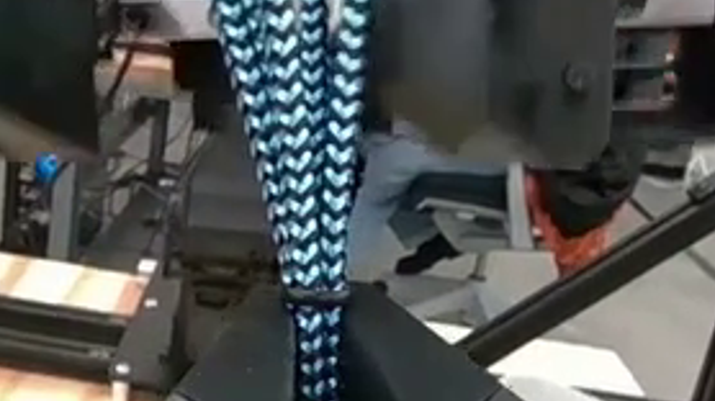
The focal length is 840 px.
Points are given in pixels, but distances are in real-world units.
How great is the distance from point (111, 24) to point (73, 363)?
0.460m

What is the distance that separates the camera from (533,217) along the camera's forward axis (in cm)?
231.9

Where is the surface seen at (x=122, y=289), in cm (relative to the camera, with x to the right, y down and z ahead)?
(-21.1, 7.9, 72.0)

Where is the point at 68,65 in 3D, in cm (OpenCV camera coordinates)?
(-5.1, -2.4, 14.0)

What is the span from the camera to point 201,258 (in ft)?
1.845

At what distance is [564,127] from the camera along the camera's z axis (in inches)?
5.87

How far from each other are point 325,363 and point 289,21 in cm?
3.8

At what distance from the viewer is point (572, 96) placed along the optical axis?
14.9 cm

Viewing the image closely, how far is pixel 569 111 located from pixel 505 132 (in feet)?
0.050

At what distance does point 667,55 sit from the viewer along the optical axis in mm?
173

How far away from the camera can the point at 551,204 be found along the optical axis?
2270 millimetres

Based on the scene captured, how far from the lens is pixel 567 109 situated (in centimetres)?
14.8

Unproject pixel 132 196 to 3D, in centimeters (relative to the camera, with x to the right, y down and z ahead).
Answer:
(-74.6, -1.2, 266.8)

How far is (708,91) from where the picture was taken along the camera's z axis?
6.91 inches

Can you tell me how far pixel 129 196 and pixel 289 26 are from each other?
2676mm

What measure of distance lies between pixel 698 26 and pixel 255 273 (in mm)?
434

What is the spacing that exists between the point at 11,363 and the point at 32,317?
0.174 feet

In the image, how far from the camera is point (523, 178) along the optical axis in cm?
230.2
